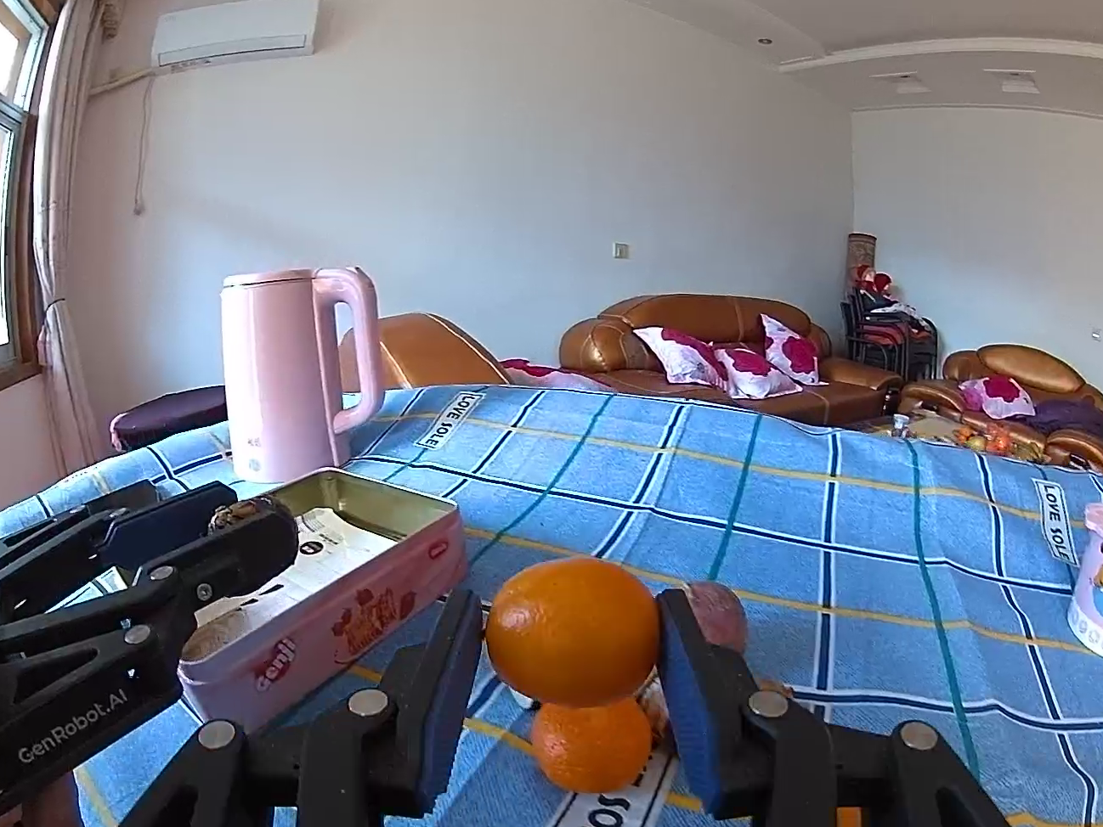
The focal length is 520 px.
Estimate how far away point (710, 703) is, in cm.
7.3
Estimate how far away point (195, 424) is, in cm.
153.7
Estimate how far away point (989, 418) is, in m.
2.25
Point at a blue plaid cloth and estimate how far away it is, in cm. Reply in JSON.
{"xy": [898, 582], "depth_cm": 30.0}
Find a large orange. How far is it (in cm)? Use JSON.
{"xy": [573, 627], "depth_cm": 10.2}
